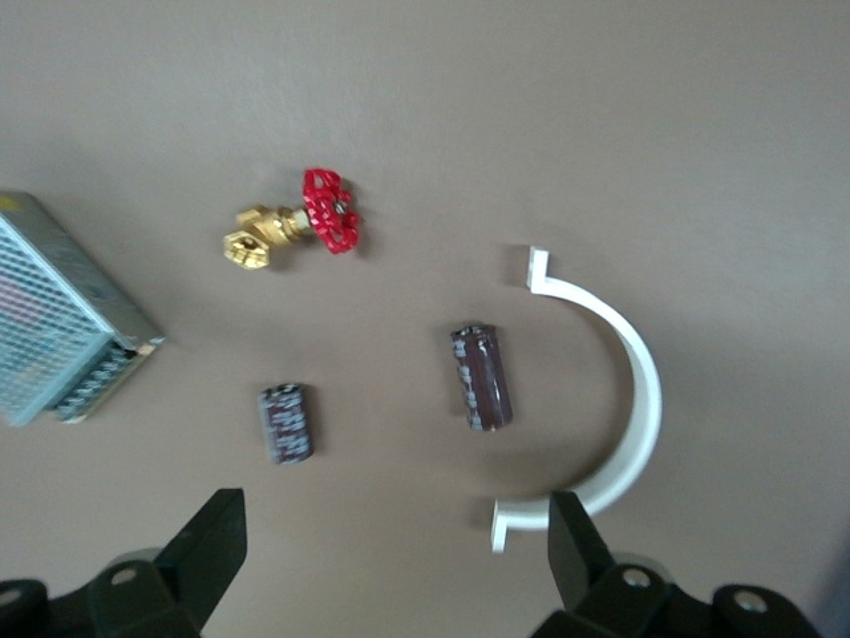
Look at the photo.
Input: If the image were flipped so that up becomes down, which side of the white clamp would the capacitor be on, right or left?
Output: Left
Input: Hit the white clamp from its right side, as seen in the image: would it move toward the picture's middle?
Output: Yes
